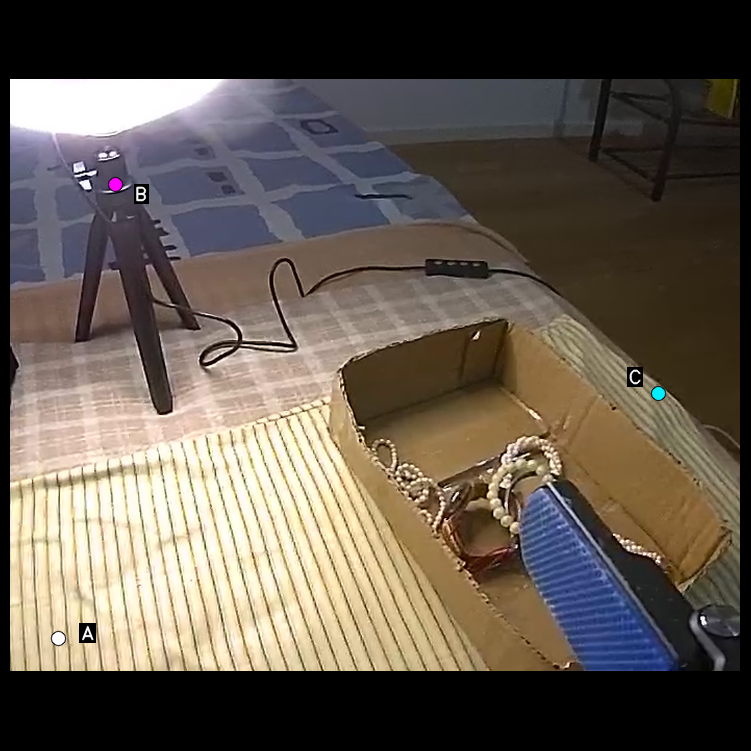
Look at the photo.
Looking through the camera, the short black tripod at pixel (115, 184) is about 42.5 centimetres away.
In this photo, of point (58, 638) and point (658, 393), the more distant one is point (658, 393).
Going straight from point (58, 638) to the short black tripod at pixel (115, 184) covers 31.7 centimetres.
